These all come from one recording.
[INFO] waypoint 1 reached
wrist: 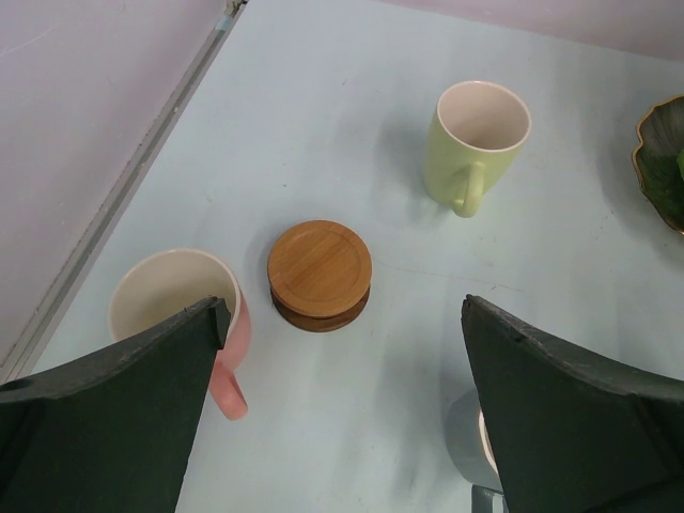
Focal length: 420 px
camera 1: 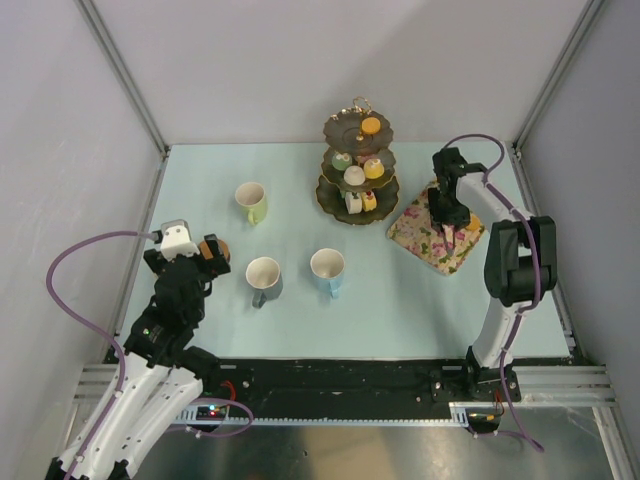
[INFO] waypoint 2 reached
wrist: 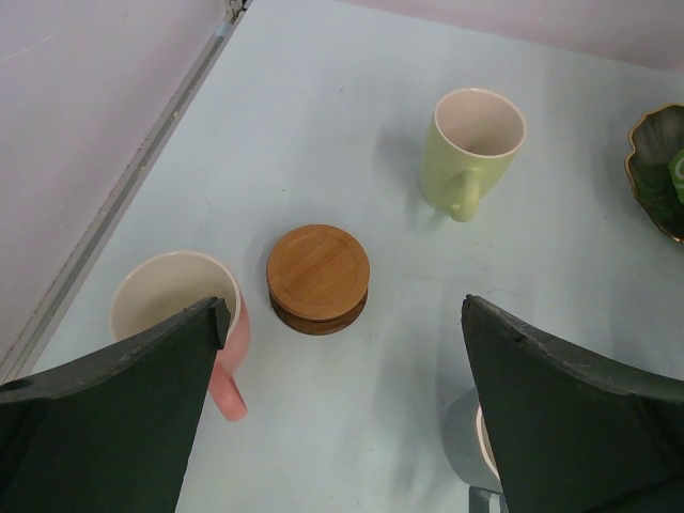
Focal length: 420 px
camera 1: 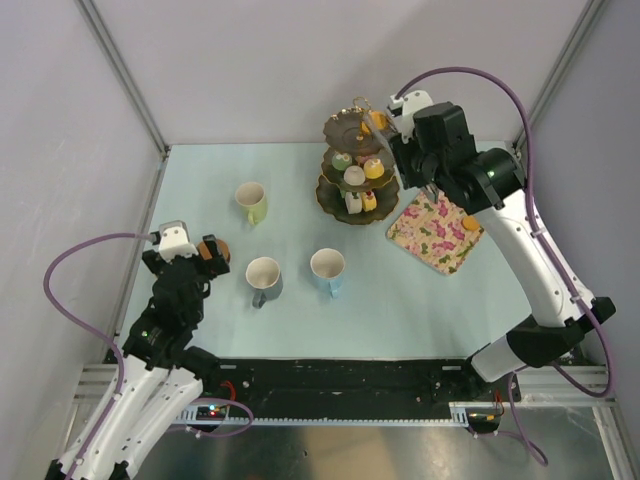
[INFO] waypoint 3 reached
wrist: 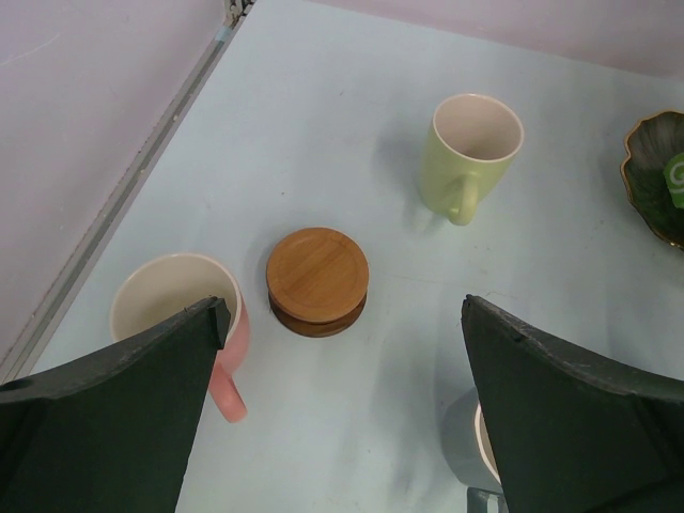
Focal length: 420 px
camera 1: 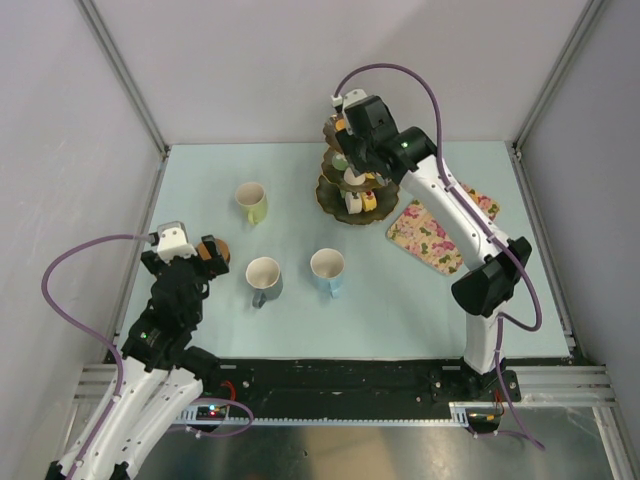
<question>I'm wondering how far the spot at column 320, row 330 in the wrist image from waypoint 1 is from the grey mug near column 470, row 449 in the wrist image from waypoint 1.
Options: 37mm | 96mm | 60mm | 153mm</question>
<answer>153mm</answer>
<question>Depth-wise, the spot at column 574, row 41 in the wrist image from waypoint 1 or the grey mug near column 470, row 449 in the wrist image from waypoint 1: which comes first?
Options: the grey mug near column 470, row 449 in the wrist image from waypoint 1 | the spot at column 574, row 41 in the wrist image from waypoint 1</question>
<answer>the grey mug near column 470, row 449 in the wrist image from waypoint 1</answer>
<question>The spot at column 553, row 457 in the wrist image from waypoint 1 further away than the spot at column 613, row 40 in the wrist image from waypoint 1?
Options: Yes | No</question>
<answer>No</answer>
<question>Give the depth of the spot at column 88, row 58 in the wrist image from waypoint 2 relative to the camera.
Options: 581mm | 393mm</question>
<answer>393mm</answer>
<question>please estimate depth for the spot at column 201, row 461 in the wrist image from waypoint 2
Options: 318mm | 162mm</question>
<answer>318mm</answer>
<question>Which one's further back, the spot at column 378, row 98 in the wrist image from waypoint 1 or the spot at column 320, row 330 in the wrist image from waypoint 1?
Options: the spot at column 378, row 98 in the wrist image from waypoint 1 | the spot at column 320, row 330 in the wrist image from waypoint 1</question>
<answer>the spot at column 378, row 98 in the wrist image from waypoint 1</answer>
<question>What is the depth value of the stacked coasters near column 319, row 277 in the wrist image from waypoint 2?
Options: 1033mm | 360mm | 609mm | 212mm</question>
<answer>360mm</answer>
